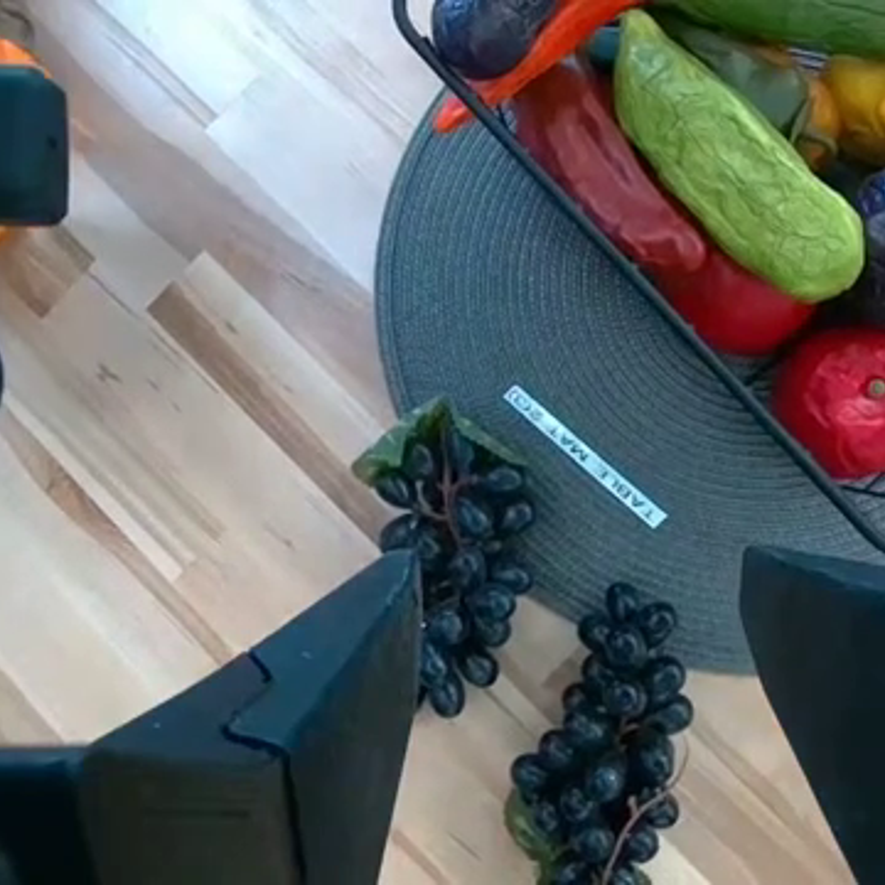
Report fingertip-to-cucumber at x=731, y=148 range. Around 229 mm.
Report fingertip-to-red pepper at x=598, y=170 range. Around 239 mm.
